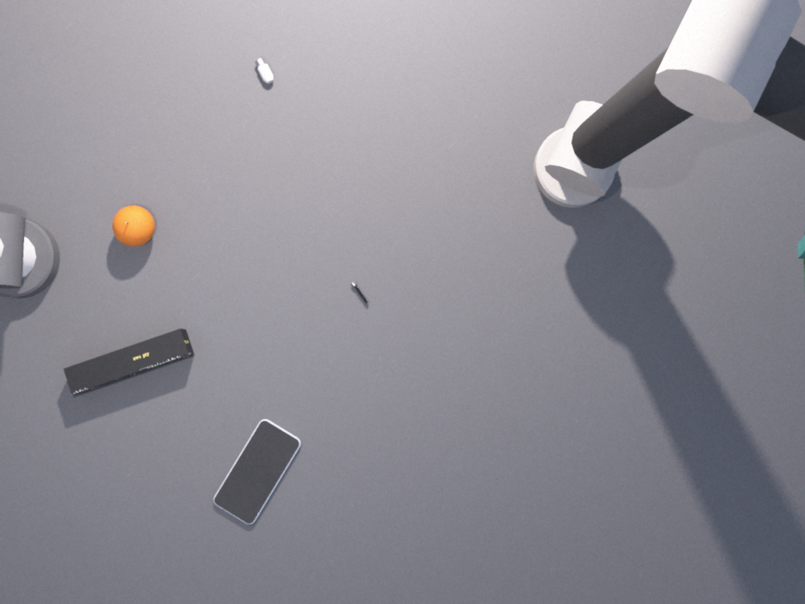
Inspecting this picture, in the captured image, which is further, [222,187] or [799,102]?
[222,187]

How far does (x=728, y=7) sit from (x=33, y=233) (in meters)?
1.11

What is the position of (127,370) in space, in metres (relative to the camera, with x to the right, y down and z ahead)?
(-0.440, 0.110, 1.422)

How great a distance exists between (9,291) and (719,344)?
116.3cm

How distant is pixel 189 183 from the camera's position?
58.34 inches

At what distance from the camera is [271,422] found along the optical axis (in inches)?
57.04

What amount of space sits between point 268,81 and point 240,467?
639 mm

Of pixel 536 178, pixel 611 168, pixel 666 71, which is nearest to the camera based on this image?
pixel 666 71

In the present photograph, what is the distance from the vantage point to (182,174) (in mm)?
1483

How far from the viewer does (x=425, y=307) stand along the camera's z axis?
1.47 metres

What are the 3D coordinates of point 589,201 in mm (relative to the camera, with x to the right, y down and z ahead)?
(305, -164, 1447)

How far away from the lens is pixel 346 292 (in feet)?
4.82

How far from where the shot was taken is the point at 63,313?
146.8cm

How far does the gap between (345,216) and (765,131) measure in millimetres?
718

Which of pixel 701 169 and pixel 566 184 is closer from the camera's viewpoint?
pixel 566 184

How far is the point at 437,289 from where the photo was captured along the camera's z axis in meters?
1.47

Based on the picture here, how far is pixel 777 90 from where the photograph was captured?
85.1 centimetres
